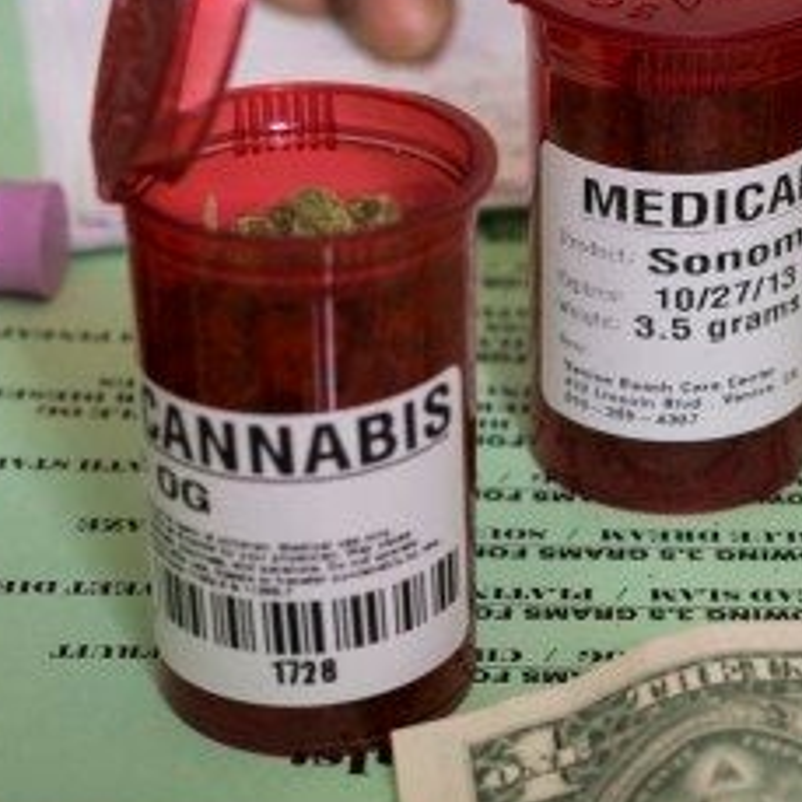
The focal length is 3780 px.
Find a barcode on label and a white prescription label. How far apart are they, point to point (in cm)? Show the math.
Barcode on label: pixel (309, 614), depth ~ 43.1 cm
White prescription label: pixel (309, 544), depth ~ 42.6 cm
Offset in the image plane ~ 0.8 cm
Depth offset = 43.1 - 42.6 = 0.5 cm
Distance = sqrt(offset in the image plane**2 + depth offset**2) = sqrt(0.8**2 + 0.5**2) = 0.9 cm
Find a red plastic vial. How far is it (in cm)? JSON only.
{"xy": [288, 344], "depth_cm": 41.8}
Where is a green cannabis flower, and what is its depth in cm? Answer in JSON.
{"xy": [320, 215], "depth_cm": 42.8}
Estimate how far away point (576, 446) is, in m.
0.49
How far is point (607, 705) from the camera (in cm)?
44.4
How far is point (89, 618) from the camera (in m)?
0.47
